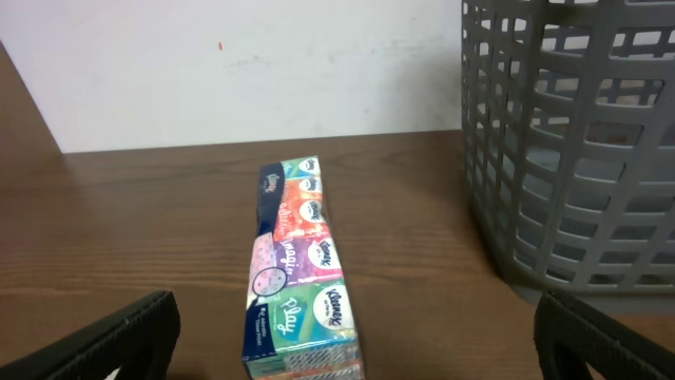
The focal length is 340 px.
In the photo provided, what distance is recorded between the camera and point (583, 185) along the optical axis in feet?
0.656

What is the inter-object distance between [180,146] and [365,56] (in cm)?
37.6

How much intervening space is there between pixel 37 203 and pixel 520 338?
63.9 cm

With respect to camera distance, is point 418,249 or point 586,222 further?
point 418,249

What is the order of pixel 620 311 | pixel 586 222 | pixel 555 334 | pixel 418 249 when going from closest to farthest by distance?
pixel 555 334
pixel 586 222
pixel 620 311
pixel 418 249

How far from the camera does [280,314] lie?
0.763ft

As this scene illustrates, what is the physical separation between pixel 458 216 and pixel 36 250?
0.498 m

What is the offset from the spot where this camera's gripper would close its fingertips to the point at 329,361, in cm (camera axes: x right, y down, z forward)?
(-0.6, 7.8, 12.8)

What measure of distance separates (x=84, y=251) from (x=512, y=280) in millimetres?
456

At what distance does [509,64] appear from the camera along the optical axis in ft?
0.729

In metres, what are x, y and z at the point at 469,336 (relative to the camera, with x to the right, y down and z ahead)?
(0.102, 0.114, 0.267)

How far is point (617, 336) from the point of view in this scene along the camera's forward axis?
0.065 meters

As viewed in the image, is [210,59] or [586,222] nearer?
[586,222]

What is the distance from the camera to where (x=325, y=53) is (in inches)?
21.68

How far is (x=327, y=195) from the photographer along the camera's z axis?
45.6 centimetres

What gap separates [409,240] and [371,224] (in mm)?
50

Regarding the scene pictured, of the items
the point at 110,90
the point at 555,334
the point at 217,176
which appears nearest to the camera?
the point at 555,334

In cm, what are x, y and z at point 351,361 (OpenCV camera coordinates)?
(0.8, 11.3, 22.7)

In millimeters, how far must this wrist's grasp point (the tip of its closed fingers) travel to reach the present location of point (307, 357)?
143

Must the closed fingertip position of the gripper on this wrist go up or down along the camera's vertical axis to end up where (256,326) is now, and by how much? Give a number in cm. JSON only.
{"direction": "down", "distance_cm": 5.7}

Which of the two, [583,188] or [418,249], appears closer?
[583,188]

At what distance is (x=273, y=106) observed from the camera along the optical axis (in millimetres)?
598

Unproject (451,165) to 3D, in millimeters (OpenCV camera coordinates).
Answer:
(164, -37, 501)

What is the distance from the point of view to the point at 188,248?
38.4cm

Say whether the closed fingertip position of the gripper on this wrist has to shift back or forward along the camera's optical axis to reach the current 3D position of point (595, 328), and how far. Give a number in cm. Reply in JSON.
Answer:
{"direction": "back", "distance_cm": 2.8}

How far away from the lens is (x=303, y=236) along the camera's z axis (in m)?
0.295

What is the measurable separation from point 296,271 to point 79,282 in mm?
254
